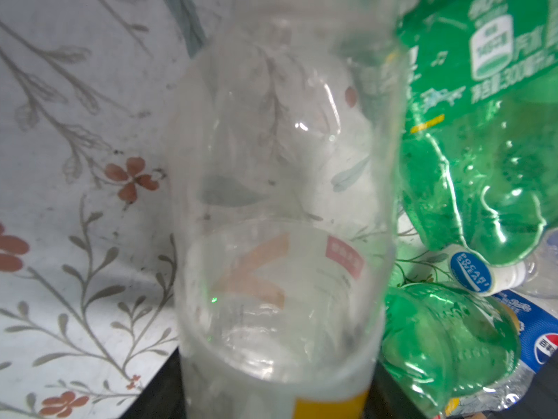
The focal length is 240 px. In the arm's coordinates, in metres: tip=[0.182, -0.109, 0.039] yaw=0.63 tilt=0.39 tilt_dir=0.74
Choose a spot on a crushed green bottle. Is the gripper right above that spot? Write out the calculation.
Crushed green bottle: pixel (504, 58)
Going straight down, the gripper lands at: (244, 292)
Error right in the image ≈ 0.071 m
Error up in the image ≈ 0.094 m
Image right, in the arm's axes = (cos(yaw), sin(yaw)) = (cos(0.63), sin(0.63)) = (0.808, 0.589)
Image up, in the arm's axes = (-sin(yaw), cos(yaw)) = (-0.589, 0.808)
Move = error right × image right + error up × image up = 0.071 × (0.808, 0.589) + 0.094 × (-0.589, 0.808) = (0.002, 0.118) m
Goal = tip + move = (0.182, -0.109) + (0.002, 0.118) = (0.184, 0.009) m
Distance to move = √(0.002² + 0.118²) = 0.118 m
Lined up (within 0.02 m)? 0.118 ≥ 0.02, so no
